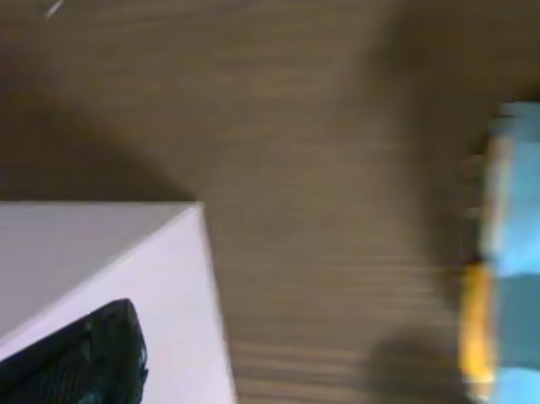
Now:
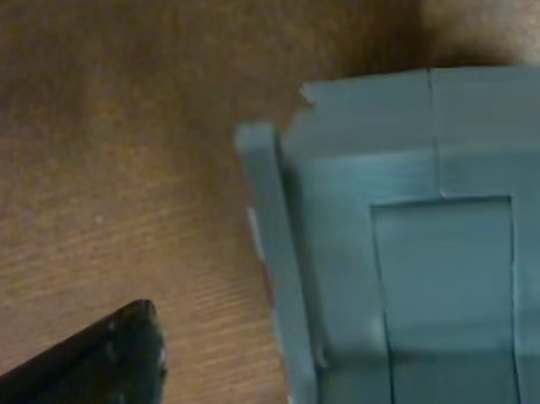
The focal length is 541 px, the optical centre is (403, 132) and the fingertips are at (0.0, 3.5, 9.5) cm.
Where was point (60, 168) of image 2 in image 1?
[321, 119]
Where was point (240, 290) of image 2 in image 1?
[409, 237]
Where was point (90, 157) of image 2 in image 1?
[343, 119]
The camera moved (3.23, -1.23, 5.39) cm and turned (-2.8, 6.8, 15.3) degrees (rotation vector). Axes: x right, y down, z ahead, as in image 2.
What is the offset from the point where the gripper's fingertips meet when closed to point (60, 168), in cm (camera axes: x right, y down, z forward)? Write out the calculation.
In image 1: (321, 119)
Lens distortion: small
Without the rotation = (321, 119) rotated by (2.8, -6.8, -15.3) degrees = (250, 124)
Shift in x = 250 - 60 = 190 px
Pixels from centre = 250 - 403 = -153 px
Depth = (focal length * move right - pixels from centre * move ahead) / shift = (541 * 3.23 - (-153) * 5.39) / 190 = (1747.43 - (-824.67)) / 190 = 2572.1 / 190 = 13.5 cm
Right of the camera = (x - centre x) * depth / focal length = (60 - 403) * 13.5 / 541 = -8.6 cm
Down from the camera = (y - centre y) * depth / focal length = (168 - 132) * 13.5 / 541 = 0.9 cm
From the fingertips = (right, down, depth) - fingertips = (-8.6, 0.9, 13.5) - (0.0, 3.5, 9.5) = (-8.6, -2.6, 4.0) cm
Between the fingers? no
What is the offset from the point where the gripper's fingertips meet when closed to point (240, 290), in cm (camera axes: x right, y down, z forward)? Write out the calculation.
In image 1: (409, 237)
Lens distortion: small
Without the rotation = (409, 237) rotated by (2.8, -6.8, -15.3) degrees = (369, 214)
Shift in x = 369 - 240 = 129 px
Pixels from centre = 369 - 403 = -34 px
Depth = (focal length * move right - pixels from centre * move ahead) / shift = (541 * 3.23 - (-34) * 5.39) / 129 = (1747.43 - (-183.26)) / 129 = 1930.69 / 129 = 15.0 cm
Right of the camera = (x - centre x) * depth / focal length = (240 - 403) * 15.0 / 541 = -4.5 cm
Down from the camera = (y - centre y) * depth / focal length = (290 - 132) * 15.0 / 541 = 4.4 cm
From the fingertips = (right, down, depth) - fingertips = (-4.5, 4.4, 15.0) - (0.0, 3.5, 9.5) = (-4.5, 0.9, 5.5) cm
Between the fingers? no
